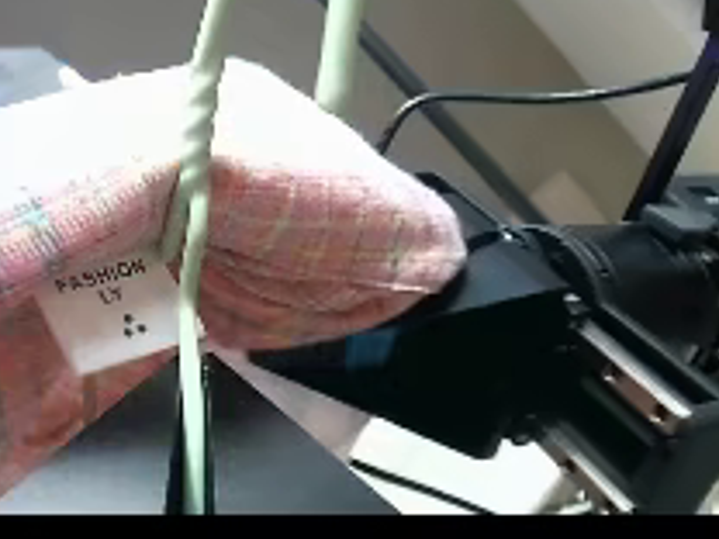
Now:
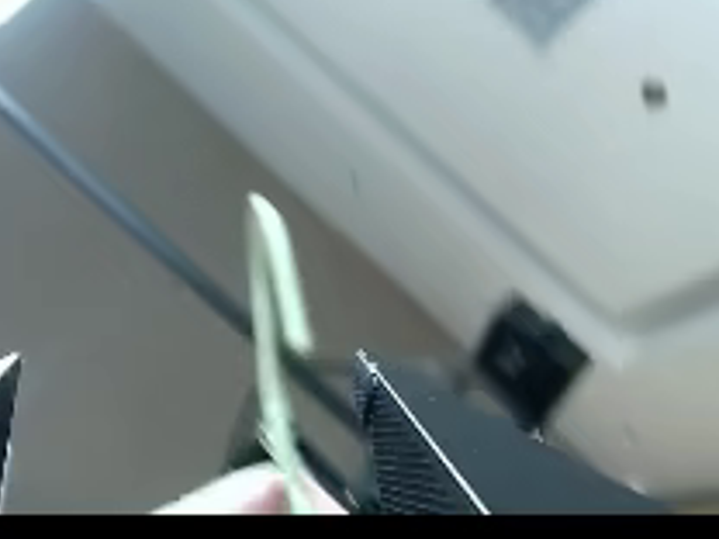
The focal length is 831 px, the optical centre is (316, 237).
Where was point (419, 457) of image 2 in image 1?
on the gripper
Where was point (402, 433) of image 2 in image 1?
on the gripper
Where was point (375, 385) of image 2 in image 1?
on the gripper
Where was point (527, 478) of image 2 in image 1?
on the gripper
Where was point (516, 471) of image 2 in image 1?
on the gripper
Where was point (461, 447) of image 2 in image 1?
on the gripper
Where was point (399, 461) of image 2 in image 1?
on the gripper
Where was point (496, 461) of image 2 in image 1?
on the gripper
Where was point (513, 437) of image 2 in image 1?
on the gripper
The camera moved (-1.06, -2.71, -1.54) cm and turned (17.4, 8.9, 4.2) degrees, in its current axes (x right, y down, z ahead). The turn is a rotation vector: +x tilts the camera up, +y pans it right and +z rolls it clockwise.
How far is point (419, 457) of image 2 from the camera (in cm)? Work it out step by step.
In image 1: it moves with the camera, so can't triangulate
Depth ~ 13.2 cm
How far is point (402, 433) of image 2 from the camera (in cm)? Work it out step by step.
In image 1: it moves with the camera, so can't triangulate
Depth ~ 13.9 cm
